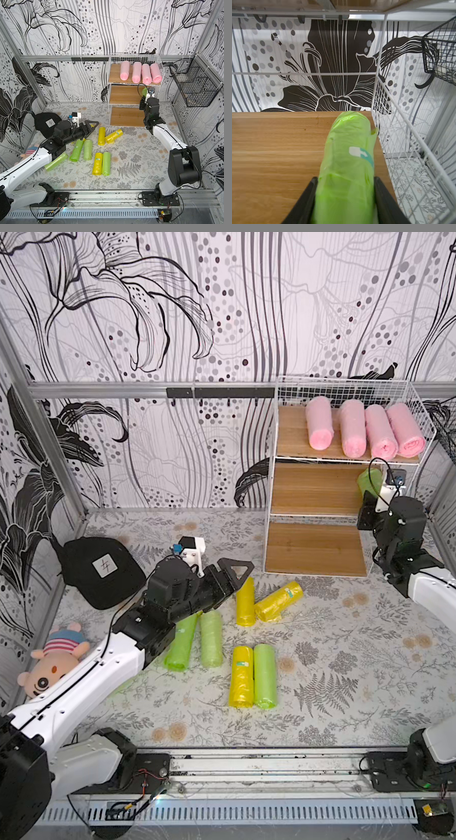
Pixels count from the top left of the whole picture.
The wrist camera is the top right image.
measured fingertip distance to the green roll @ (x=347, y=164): 0.015 m
